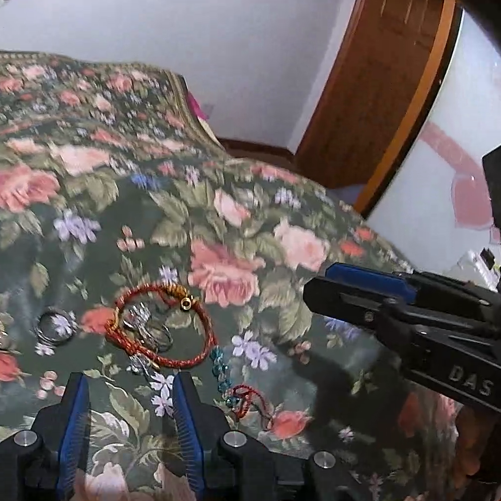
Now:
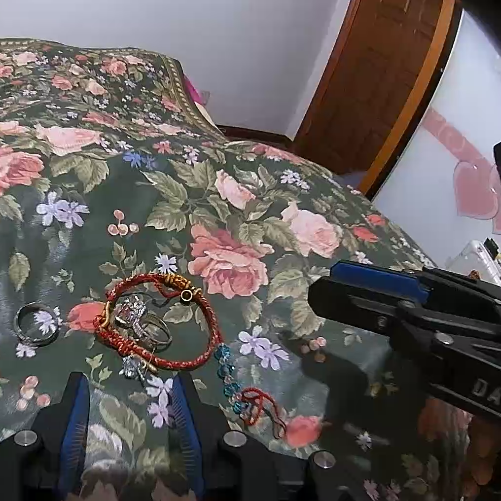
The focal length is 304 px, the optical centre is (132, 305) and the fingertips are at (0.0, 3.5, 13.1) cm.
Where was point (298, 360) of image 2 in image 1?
[286, 361]
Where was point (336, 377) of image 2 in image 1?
[320, 376]
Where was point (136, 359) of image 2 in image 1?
[141, 357]
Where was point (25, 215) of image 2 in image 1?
[44, 230]
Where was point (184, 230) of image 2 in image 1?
[184, 245]
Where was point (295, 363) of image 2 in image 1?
[282, 364]
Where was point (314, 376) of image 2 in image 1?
[302, 375]
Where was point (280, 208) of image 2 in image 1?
[273, 225]
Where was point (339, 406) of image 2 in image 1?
[322, 403]
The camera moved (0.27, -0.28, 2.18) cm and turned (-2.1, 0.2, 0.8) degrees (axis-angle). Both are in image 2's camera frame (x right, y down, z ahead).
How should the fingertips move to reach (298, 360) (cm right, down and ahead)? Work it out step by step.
In image 1: (286, 361)
Lens distortion: too large to triangulate
Depth ≈ 14.1 cm
Right of the camera ≈ 8.7 cm
Down from the camera ≈ 2.9 cm
Offset = (right, down, depth) − fingertips = (8.7, 2.9, 14.1) − (0.0, 3.5, 13.1) = (8.7, -0.6, 1.0) cm
Between the fingers? no
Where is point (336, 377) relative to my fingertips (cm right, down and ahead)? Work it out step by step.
In image 1: (320, 376)
Lens distortion: too large to triangulate
Depth ≈ 12.8 cm
Right of the camera ≈ 10.5 cm
Down from the camera ≈ 3.7 cm
Offset = (right, down, depth) − fingertips = (10.5, 3.7, 12.8) − (0.0, 3.5, 13.1) = (10.5, 0.2, -0.3) cm
Between the fingers? no
